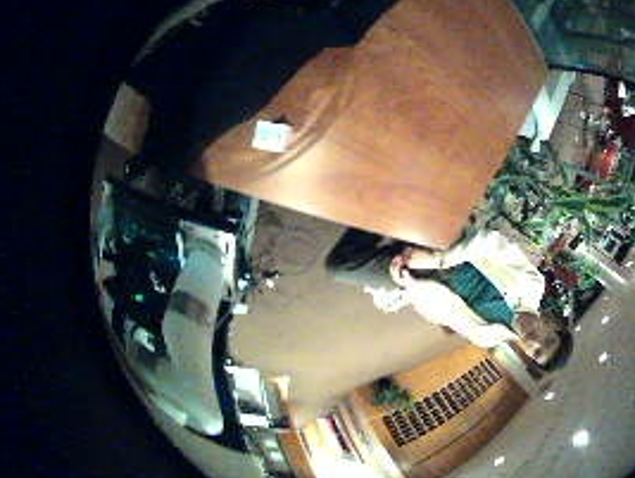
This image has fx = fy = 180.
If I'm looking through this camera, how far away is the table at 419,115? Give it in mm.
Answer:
about 207 millimeters
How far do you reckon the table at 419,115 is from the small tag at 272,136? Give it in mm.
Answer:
about 221 millimeters
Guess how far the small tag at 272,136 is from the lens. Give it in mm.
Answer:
about 234 millimeters
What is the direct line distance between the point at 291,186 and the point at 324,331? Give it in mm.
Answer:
about 1908 millimeters
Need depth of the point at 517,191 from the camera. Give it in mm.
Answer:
about 441 millimeters
